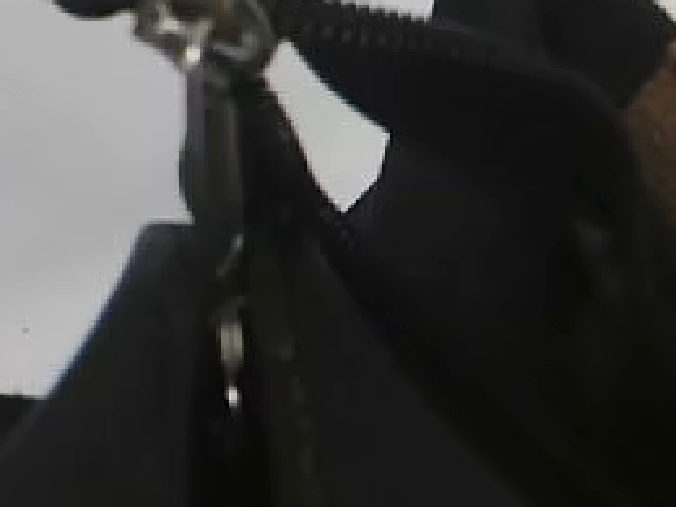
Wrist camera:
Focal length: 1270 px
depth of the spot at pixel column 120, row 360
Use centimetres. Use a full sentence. The distance from the camera to the spot at pixel column 120, row 360 is 9.3 cm.
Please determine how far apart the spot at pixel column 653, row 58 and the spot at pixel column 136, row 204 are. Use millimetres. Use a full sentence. The estimated distance from the spot at pixel column 136, row 204 to the spot at pixel column 653, row 58 is 207 mm.
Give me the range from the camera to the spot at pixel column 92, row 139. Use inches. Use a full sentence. Looking through the camera, the spot at pixel column 92, row 139 is about 13.5 in away.
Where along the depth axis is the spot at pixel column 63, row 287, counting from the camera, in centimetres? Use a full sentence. The spot at pixel column 63, row 287 has a depth from the camera of 33.0 cm.
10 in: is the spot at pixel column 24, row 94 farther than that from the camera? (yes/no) Yes.
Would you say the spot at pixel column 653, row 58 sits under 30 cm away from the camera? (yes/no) Yes.
